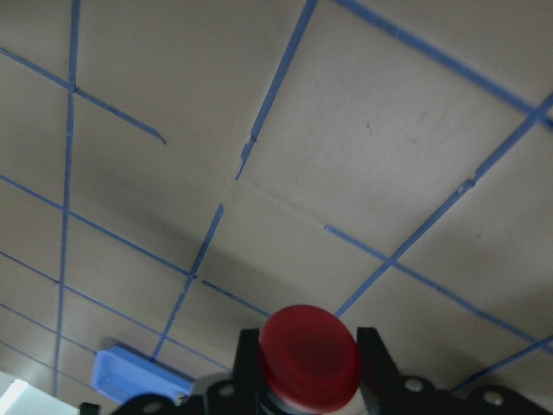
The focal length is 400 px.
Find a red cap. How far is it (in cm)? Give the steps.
Position in the image: (309, 354)
Edge pixels: (260, 359), (359, 359)
Apparent span = 359 − 260 = 99 px
Actual span ≈ 3.5 cm
Depth = focal length × actual span / apparent span = 400 × 3.5 / 99 = 14.1 cm
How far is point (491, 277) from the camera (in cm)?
51.9
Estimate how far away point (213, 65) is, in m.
0.442
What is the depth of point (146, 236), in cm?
66.0
